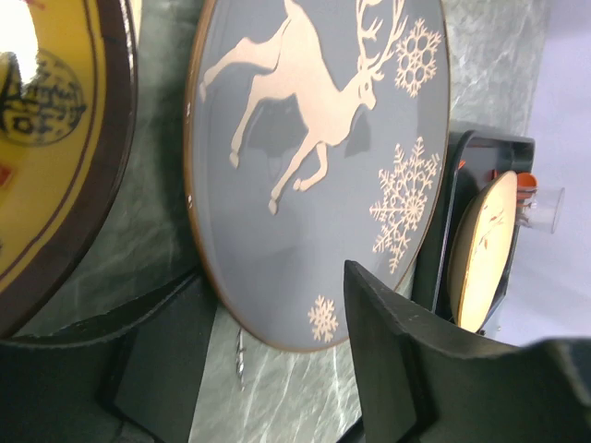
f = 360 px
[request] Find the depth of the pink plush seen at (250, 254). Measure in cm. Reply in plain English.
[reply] I can't tell, because I don't see any pink plush.
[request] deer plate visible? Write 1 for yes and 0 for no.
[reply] 1
